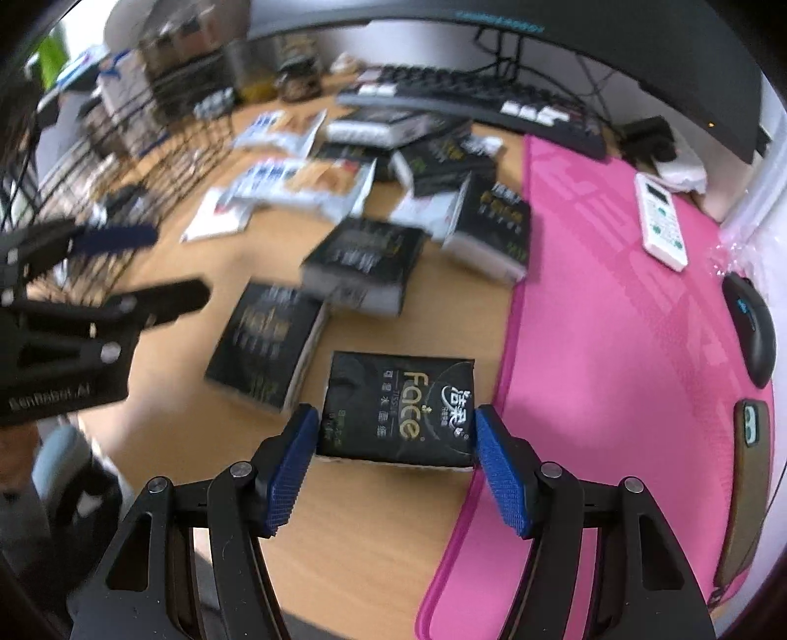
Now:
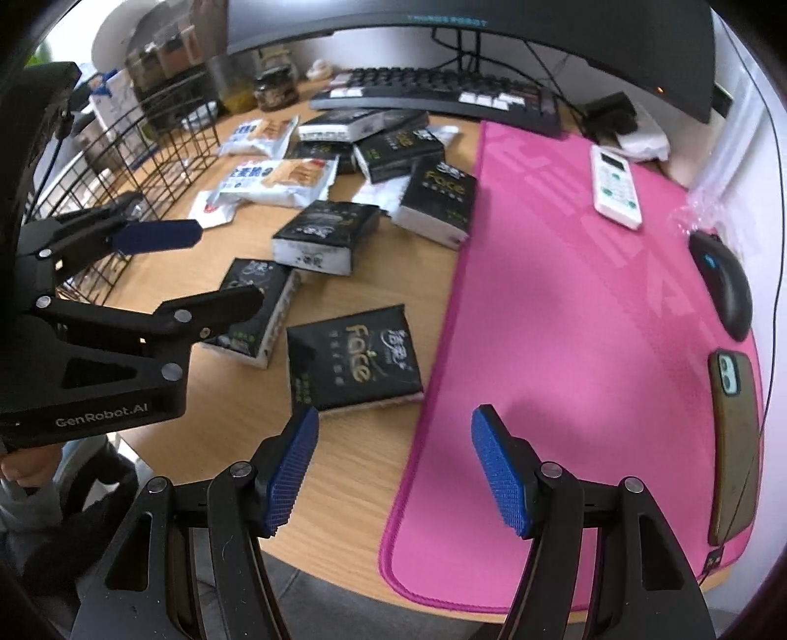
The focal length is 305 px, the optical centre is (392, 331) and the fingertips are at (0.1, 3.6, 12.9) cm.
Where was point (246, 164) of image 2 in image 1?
[265, 161]
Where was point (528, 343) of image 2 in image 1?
[582, 400]
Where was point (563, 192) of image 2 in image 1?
[611, 224]
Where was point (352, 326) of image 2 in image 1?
[410, 372]
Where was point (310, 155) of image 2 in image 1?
[340, 157]
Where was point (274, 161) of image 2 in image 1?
[297, 161]
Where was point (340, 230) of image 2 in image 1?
[387, 261]
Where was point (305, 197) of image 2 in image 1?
[336, 208]
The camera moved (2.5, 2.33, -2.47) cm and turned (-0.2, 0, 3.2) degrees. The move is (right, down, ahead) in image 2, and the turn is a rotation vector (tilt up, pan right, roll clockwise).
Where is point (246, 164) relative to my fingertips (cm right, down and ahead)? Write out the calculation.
Match in image 1: (265, 161)
Lens distortion: too large to triangulate
Depth by eye ≈ 21.5 cm
Right of the camera ≈ -12.8 cm
Down from the camera ≈ -14.6 cm
From the fingertips = (right, down, depth) − fingertips = (-12.8, -14.6, 21.5) − (0.1, 3.6, 12.9) = (-12.9, -18.2, 8.6) cm
Is that point where the fingertips would close? no
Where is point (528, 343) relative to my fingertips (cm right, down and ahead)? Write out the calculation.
Match in image 1: (582, 400)
Lens distortion: too large to triangulate
Depth by eye ≈ 15.8 cm
Right of the camera ≈ 7.6 cm
Down from the camera ≈ 0.7 cm
From the fingertips = (right, down, depth) − fingertips = (7.6, 0.7, 15.8) − (0.1, 3.6, 12.9) = (7.5, -2.9, 2.9) cm
Is that point where the fingertips would close? no
